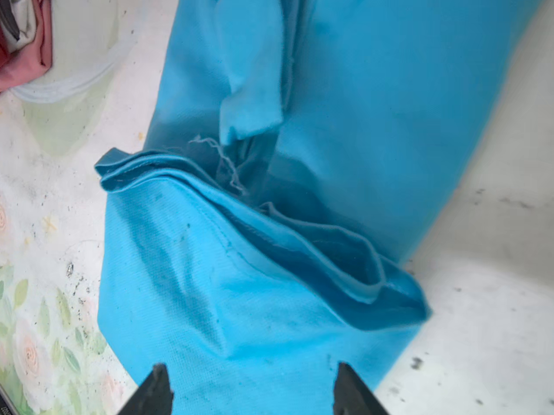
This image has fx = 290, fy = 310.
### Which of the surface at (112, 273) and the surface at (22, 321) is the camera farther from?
I think the surface at (22, 321).

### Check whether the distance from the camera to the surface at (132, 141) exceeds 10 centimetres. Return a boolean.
true

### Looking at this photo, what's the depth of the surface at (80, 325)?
I'd say 28.5 centimetres.

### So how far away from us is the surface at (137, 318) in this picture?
Roughly 19.3 centimetres from the viewpoint.

